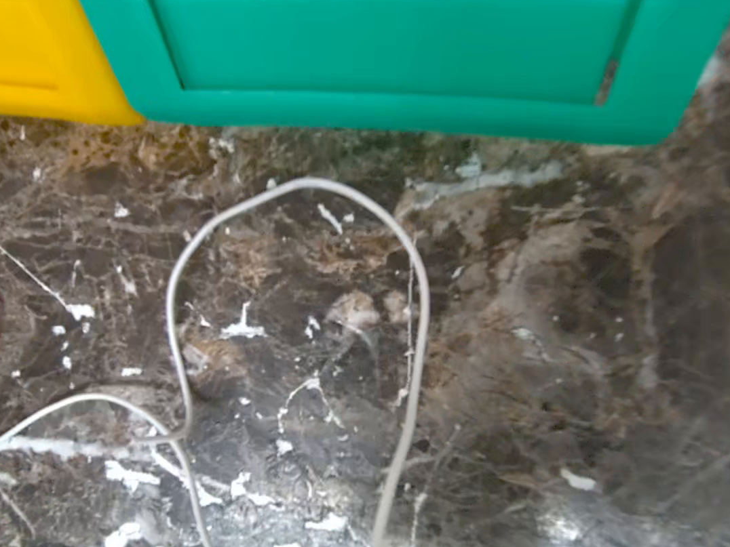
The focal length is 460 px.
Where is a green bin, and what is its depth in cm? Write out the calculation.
Location: (281, 24)
Opposite edges: (95, 32), (721, 32)
Span in the image = 721 − 95 = 626 px
Actual span ≈ 11.9 cm
Distance = focal length × actual span / span in the image = 460 × 11.9 / 626 = 8.7 cm
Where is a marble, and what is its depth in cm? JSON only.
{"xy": [707, 518], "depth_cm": 12.1}
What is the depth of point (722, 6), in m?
0.074
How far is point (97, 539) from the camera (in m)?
0.154
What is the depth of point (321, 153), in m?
0.135
